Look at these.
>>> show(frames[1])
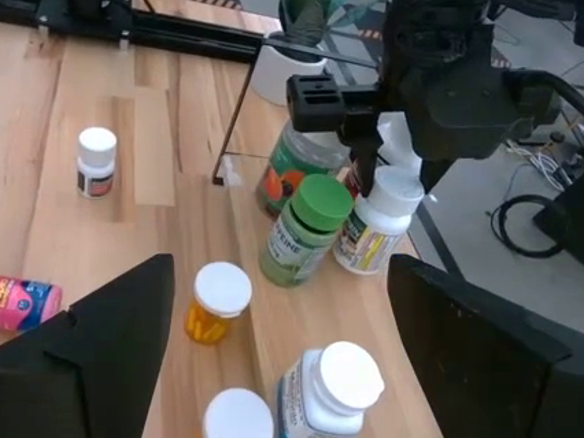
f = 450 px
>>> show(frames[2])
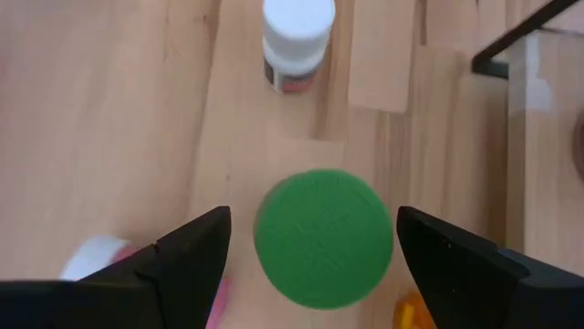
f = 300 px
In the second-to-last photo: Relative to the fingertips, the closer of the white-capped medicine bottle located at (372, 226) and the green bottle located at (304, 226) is the green bottle.
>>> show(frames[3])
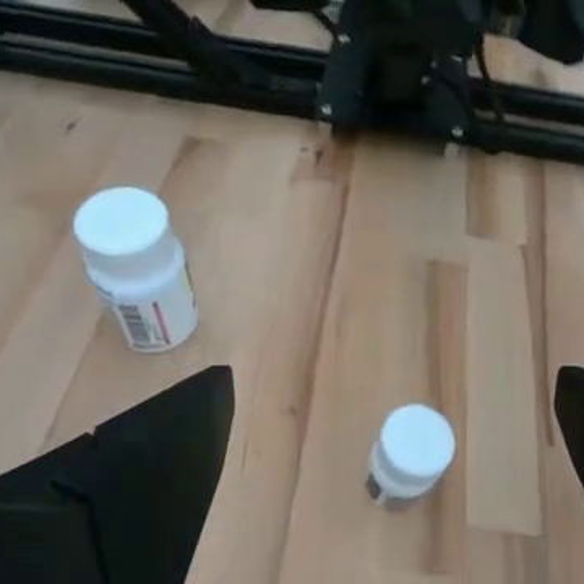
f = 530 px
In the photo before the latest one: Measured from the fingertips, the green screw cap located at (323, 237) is 2 cm away.
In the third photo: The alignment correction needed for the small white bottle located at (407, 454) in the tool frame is 1 cm right and 9 cm down.
